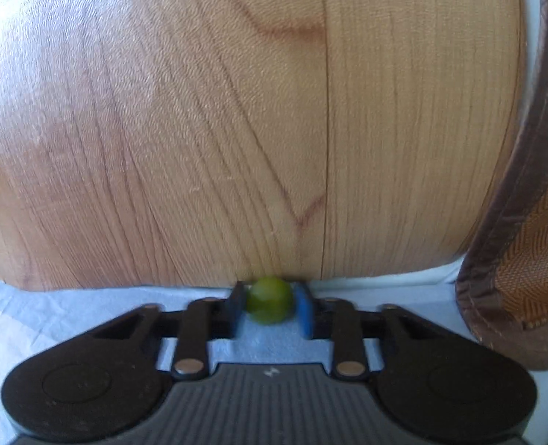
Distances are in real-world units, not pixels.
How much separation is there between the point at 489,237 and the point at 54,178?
27.9cm

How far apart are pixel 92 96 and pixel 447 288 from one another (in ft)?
0.803

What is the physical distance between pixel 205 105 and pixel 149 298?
0.424ft

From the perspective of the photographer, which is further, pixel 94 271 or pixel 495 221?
pixel 94 271

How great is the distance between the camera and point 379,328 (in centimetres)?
8.5

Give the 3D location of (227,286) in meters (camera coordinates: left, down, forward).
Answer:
(0.032, 0.044, 0.180)

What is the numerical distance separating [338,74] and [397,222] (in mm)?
88

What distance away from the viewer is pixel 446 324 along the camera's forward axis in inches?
5.45

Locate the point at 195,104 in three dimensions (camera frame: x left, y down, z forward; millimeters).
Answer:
(34, -51, 108)

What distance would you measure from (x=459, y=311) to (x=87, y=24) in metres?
0.267

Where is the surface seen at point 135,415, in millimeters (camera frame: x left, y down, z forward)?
(25, 35, 35)

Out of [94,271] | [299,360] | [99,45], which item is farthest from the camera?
[94,271]

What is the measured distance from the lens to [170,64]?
96 millimetres

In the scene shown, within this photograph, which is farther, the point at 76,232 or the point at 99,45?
the point at 76,232

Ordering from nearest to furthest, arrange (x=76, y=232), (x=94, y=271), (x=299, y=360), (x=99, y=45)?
(x=99, y=45) < (x=299, y=360) < (x=76, y=232) < (x=94, y=271)

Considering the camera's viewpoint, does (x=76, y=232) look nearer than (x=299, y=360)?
No

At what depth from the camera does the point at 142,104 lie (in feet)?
0.349

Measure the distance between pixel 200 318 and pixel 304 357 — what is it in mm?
73

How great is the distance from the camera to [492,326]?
124 mm

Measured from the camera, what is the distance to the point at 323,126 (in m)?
0.113

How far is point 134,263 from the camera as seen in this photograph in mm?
167

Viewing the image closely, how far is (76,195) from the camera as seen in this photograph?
0.135 m

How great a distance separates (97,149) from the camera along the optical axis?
0.119 m
